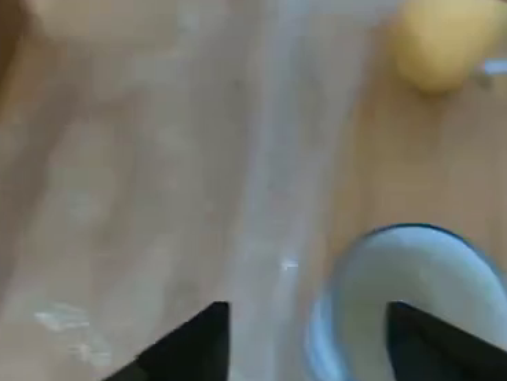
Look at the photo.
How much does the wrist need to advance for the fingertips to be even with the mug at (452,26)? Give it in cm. 24.9 cm
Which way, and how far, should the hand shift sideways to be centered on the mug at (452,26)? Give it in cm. 11.8 cm right
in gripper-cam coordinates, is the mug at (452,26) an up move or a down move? Up
